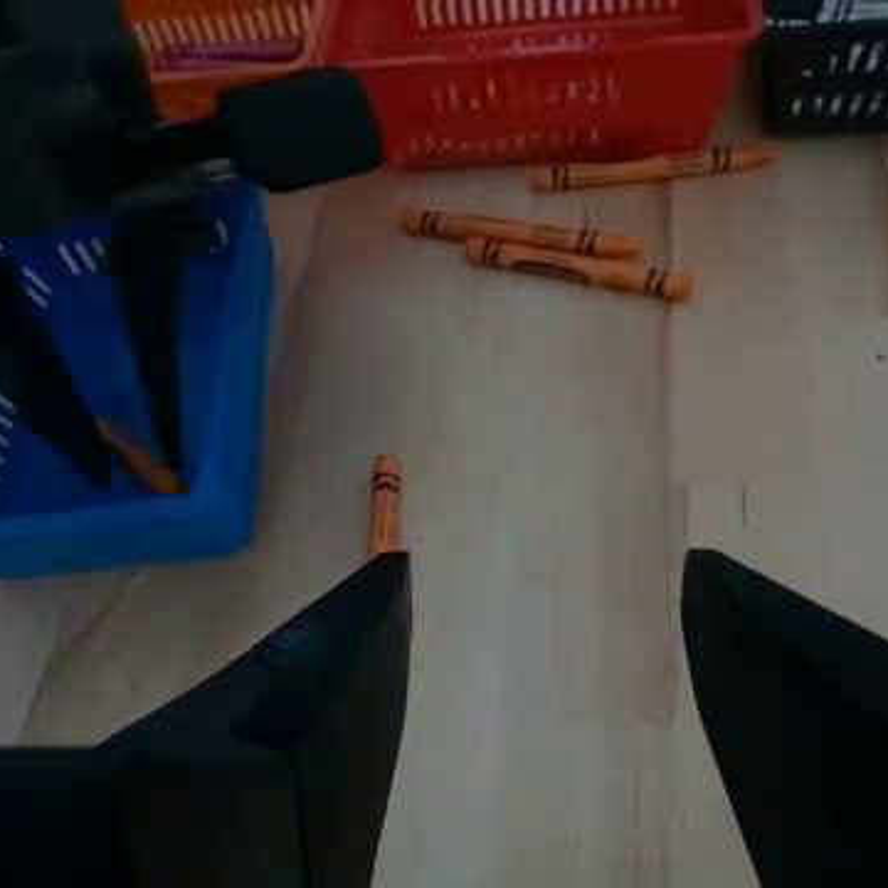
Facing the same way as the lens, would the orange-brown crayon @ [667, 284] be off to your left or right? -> right
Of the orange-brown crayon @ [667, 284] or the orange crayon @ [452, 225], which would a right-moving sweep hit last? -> the orange-brown crayon
